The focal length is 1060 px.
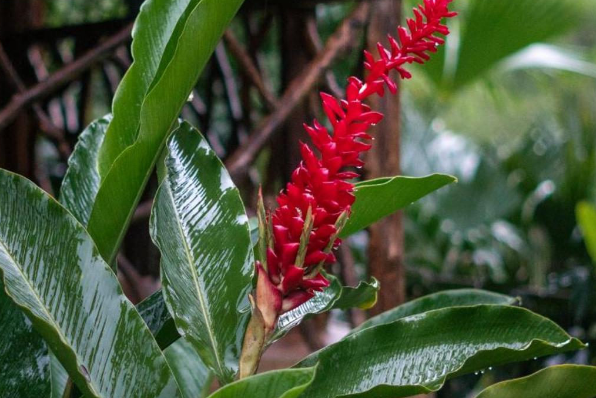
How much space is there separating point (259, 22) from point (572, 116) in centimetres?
267

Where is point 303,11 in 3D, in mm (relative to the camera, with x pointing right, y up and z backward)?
(12, 456, -2624)

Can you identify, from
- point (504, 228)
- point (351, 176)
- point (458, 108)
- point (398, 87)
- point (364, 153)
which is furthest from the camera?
point (458, 108)

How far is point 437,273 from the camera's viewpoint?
4.05 m

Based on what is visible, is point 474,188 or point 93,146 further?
point 474,188

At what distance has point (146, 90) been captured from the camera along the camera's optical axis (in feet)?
3.38

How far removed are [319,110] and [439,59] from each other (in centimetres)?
273

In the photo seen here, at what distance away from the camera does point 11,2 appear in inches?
144

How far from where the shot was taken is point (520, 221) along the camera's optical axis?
435 cm

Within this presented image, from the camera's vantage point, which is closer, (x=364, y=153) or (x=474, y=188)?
(x=364, y=153)

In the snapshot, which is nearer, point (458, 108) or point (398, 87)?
point (398, 87)

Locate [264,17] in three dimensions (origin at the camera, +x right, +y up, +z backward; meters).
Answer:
(-0.09, 0.47, -2.81)

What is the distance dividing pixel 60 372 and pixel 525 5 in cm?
425

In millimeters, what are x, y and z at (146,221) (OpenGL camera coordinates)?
(-459, -67, -3205)

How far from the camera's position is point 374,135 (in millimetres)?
2371

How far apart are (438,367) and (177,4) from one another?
439 mm

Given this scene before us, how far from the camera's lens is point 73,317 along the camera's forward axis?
92cm

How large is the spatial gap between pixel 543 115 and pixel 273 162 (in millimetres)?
4774

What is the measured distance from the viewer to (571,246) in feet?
13.7

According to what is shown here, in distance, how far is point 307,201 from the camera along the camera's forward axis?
883mm

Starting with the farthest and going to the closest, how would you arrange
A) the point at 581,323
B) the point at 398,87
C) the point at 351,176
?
1. the point at 581,323
2. the point at 398,87
3. the point at 351,176

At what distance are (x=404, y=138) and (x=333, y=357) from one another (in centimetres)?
404

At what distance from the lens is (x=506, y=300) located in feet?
3.70
